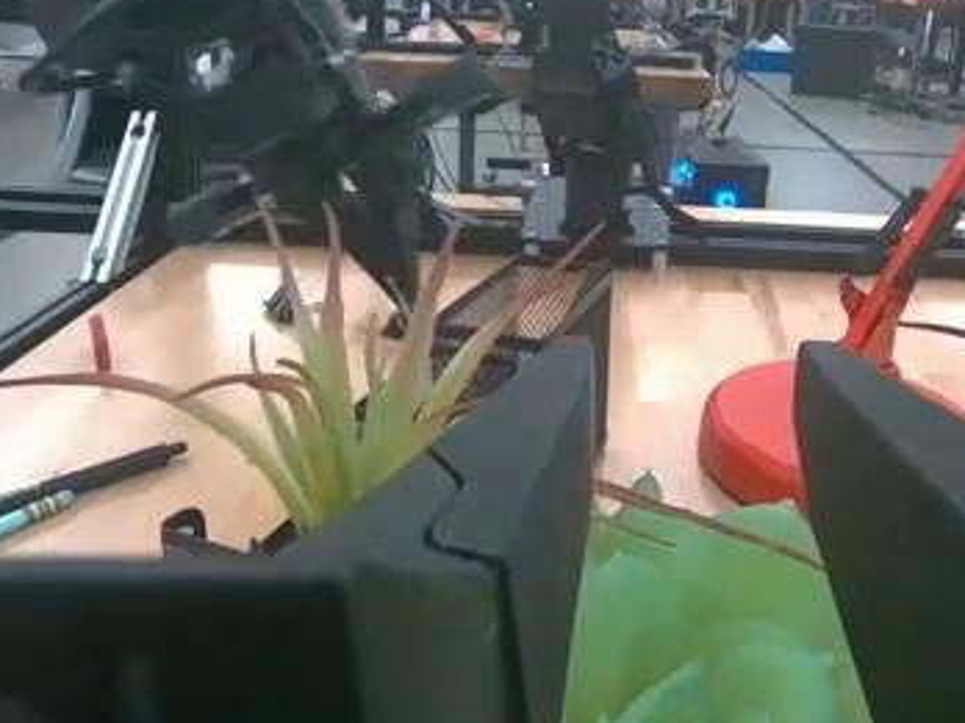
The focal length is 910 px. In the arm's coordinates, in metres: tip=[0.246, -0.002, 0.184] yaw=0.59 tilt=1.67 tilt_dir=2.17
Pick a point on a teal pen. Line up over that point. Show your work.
Teal pen: at (51, 505)
Where the gripper would land: below the picture
Error right in the picture ≈ -0.250 m
Error up in the picture ≈ 0.258 m
Picture right, in the arm's axes = (cos(yaw), sin(yaw)) = (cos(0.59), sin(0.59)) = (0.831, 0.556)
Picture up, in the arm's axes = (-sin(yaw), cos(yaw)) = (-0.556, 0.831)
Move = error right × picture right + error up × picture up = -0.250 × (0.831, 0.556) + 0.258 × (-0.556, 0.831) = (-0.351, 0.075) m
Goal = tip + move = (0.246, -0.002) + (-0.351, 0.075) = (-0.105, 0.073) m
Length of the move = √((-0.351)² + 0.075²) = 0.359 m
Lined up already (within 0.02 m)? 0.359 ≥ 0.02, so no
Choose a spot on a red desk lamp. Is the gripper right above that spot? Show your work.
Red desk lamp: at (750, 452)
Where the gripper would land: below the picture
Error right in the picture ≈ 0.066 m
Error up in the picture ≈ 0.299 m
Picture right, in the arm's axes = (cos(yaw), sin(yaw)) = (cos(0.59), sin(0.59)) = (0.831, 0.556)
Picture up, in the arm's axes = (-sin(yaw), cos(yaw)) = (-0.556, 0.831)
Move = error right × picture right + error up × picture up = 0.066 × (0.831, 0.556) + 0.299 × (-0.556, 0.831) = (-0.111, 0.285) m
Goal = tip + move = (0.246, -0.002) + (-0.111, 0.285) = (0.135, 0.283) m
Length of the move = √((-0.111)² + 0.285²) = 0.306 m
Lined up (within 0.02 m)? 0.306 ≥ 0.02, so no
